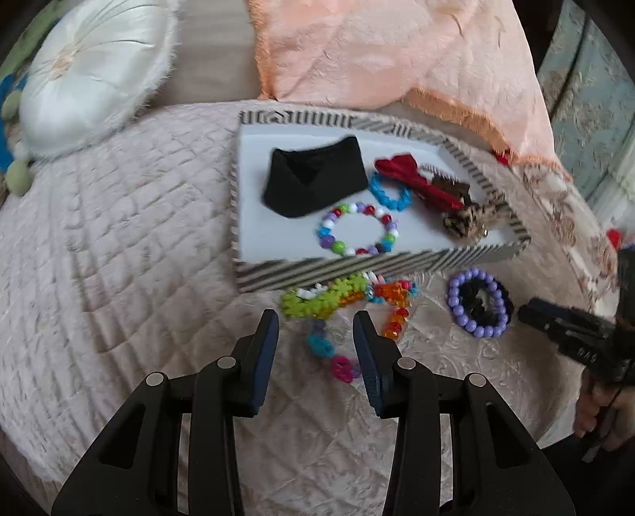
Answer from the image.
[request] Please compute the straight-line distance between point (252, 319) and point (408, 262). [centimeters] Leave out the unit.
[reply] 11.4
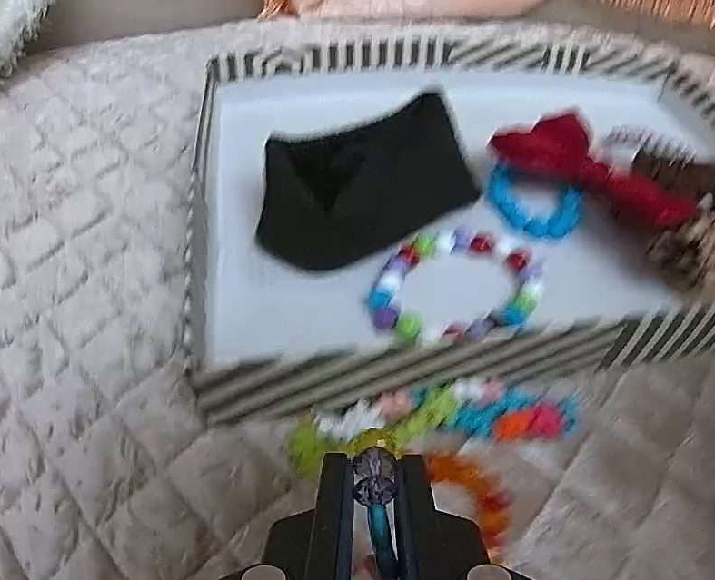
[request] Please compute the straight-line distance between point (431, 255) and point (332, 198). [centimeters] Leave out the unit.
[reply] 5.7
